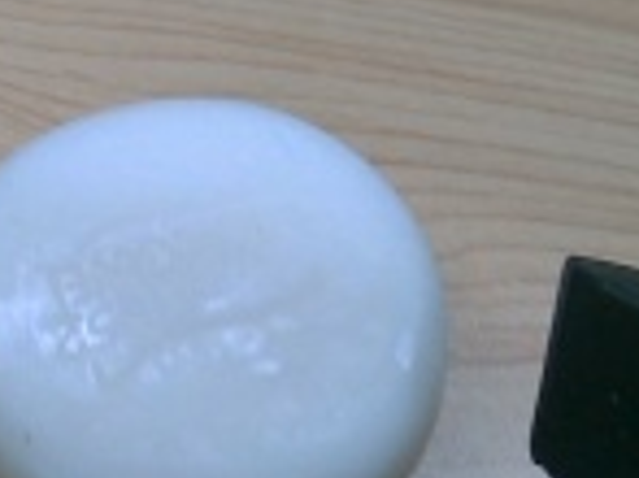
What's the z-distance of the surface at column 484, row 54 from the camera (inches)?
about 7.5 inches
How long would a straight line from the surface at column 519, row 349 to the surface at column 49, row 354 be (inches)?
about 3.2 inches
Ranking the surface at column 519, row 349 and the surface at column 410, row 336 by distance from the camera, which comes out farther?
the surface at column 519, row 349
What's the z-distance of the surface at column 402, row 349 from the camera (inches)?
about 4.4 inches
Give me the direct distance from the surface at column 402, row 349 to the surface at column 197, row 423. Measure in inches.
about 1.0 inches
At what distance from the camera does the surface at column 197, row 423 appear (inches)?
about 4.0 inches
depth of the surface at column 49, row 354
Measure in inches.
about 4.1 inches
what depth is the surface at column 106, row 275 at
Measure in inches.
about 4.3 inches
